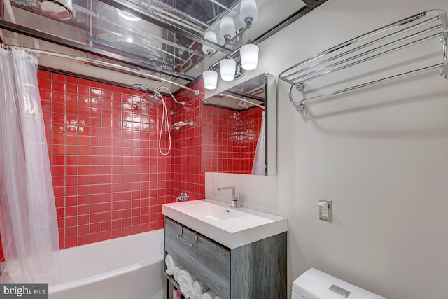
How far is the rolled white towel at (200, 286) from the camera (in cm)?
142.6
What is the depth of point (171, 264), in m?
1.765
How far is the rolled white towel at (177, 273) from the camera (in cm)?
166.7
